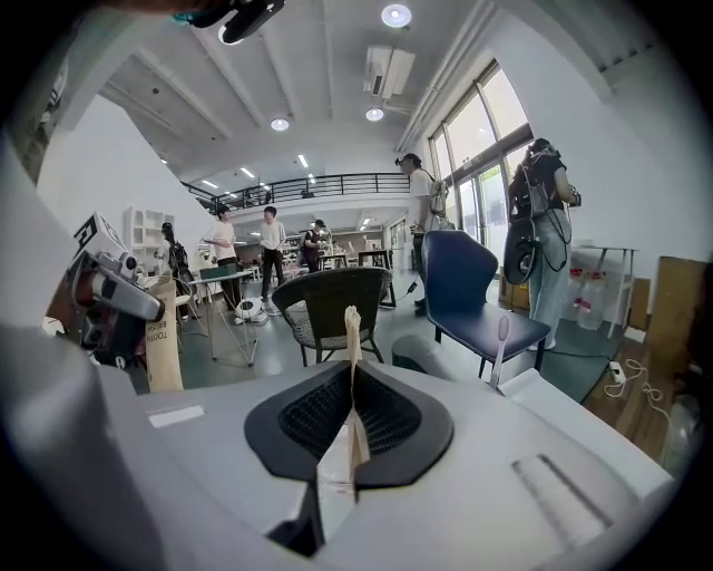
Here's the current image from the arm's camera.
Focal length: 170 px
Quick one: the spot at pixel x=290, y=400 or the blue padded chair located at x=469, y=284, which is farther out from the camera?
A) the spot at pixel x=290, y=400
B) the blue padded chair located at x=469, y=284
B

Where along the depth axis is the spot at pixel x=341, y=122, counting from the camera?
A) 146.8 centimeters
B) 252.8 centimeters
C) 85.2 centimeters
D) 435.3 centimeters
D

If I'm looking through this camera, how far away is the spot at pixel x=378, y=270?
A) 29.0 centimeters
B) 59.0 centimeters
B

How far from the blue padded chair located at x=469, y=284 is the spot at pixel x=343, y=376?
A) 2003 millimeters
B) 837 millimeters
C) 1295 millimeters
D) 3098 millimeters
B

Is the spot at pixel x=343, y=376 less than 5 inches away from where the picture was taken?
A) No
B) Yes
B

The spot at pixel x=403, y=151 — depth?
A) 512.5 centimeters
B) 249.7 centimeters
A

